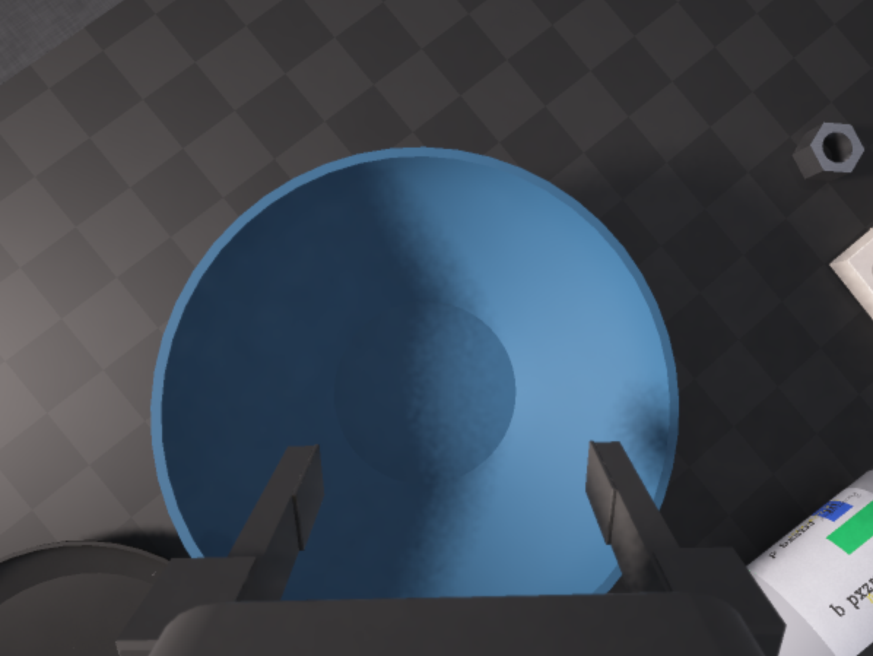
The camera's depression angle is 88°.
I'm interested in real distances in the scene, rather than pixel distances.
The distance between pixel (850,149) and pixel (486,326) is 0.212 m.
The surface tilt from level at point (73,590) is 0°.
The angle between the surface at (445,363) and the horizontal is 0°.
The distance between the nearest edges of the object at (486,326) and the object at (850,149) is 0.140 m.
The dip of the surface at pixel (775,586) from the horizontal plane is 71°.
